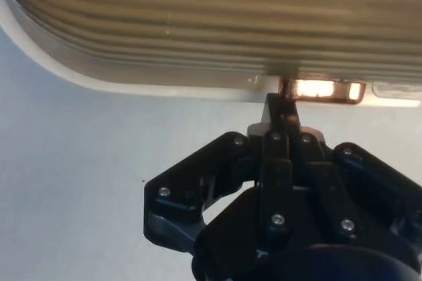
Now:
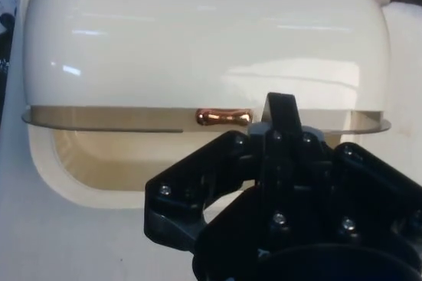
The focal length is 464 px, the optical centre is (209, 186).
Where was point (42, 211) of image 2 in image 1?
[26, 101]
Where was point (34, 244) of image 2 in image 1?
[16, 149]
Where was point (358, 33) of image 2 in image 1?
out of view
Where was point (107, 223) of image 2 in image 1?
[122, 126]
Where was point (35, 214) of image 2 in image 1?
[16, 105]
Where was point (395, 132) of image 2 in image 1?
out of view
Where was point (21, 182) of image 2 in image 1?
out of view
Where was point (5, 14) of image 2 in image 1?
out of view
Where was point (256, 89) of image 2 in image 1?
out of view
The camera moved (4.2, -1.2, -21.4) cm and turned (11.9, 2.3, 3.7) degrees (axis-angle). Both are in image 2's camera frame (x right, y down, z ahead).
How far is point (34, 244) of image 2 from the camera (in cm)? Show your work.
In image 1: (16, 149)
Lens distortion: small
Without the rotation = (16, 149) rotated by (-11.9, -2.3, -3.7) degrees = (-7, 259)
Parallax in x = -7 - 34 = -41 px
Pixels from centre = -7 - 209 = -216 px
Depth = (focal length · move right - pixels from centre · move ahead) / parallax = (464 · 4.2 - (-216) · (-21.4)) / (-41) = (1948.8 - 4622.4) / (-41) = -2673.6 / (-41) = 65.2 cm
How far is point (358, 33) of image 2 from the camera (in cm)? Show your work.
In image 1: out of view, so can't triangulate
Estimated depth ≈ 38.1 cm
